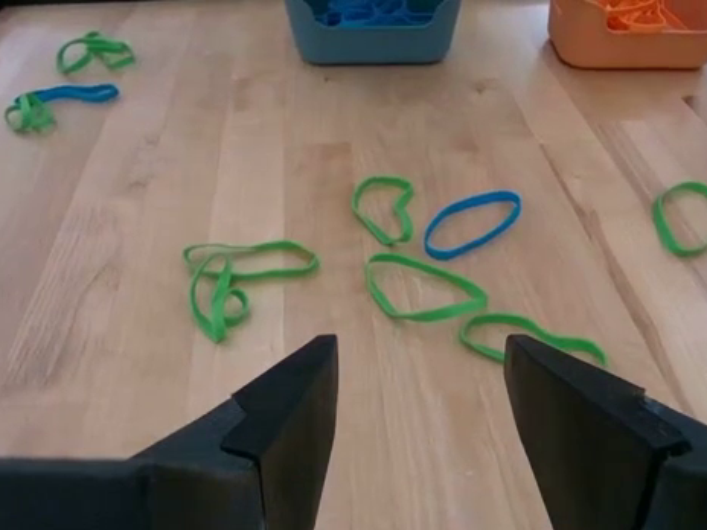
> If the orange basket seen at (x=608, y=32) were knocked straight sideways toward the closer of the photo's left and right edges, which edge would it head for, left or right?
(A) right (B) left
(A) right
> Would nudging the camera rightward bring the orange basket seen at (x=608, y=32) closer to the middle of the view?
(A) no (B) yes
(B) yes
